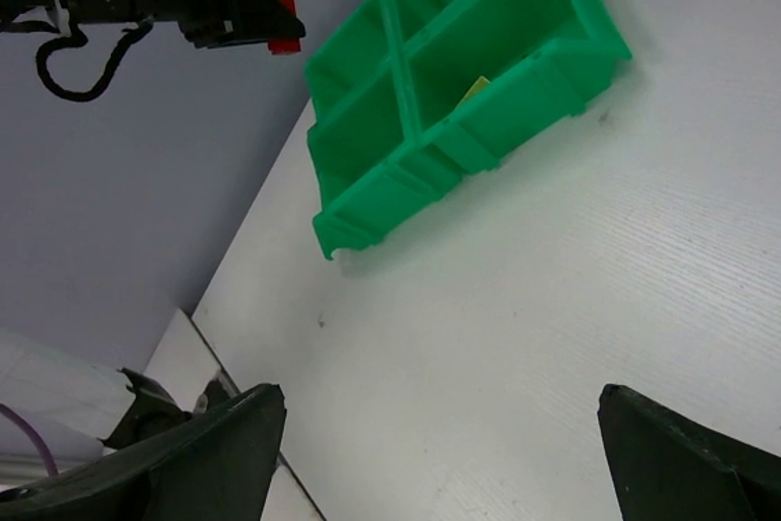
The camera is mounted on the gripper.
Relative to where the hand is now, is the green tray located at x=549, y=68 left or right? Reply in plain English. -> Relative to the gripper, the green tray is on the right.
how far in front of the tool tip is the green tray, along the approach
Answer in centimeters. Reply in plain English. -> In the gripper's forward direction, the gap from the tips to the green tray measures 33.9cm.
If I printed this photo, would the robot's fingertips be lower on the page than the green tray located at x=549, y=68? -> Yes.
